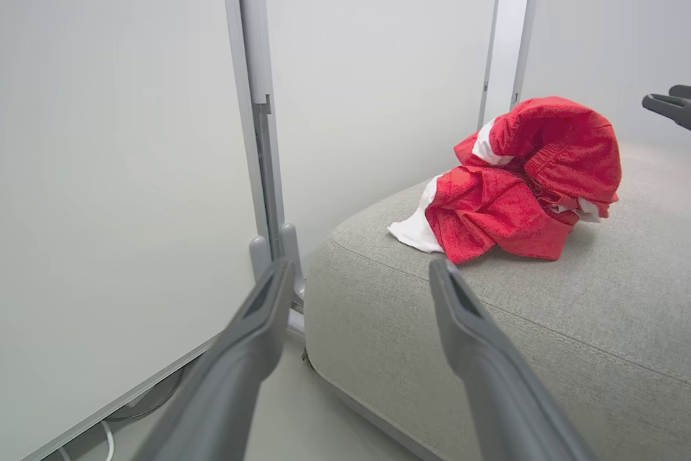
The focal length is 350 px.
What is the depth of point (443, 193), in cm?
39.3
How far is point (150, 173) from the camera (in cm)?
50.9
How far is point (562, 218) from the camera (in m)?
0.373
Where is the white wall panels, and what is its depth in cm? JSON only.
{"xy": [55, 212], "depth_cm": 42.7}
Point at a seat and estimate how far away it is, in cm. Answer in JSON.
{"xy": [596, 319], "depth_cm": 31.6}
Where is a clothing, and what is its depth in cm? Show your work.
Pixel: (526, 182)
Edges: (466, 138), (562, 252)
Size in the image = √((562 − 466)² + (252 − 138)²) = 149 px
Real size ≈ 18.0 cm
Depth = focal length × real size / size in the image = 350 × 18.0 / 149 = 42.3 cm
